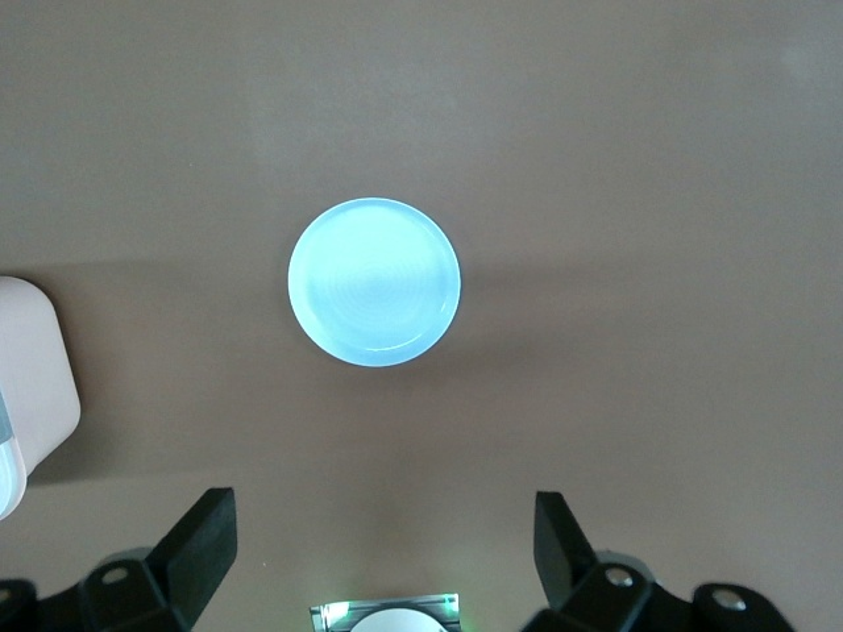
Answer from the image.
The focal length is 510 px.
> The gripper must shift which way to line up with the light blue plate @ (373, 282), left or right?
Left.
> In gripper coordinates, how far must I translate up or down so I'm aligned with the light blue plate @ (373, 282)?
5.2 cm up.
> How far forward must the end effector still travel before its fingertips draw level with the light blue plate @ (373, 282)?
~40.4 cm.
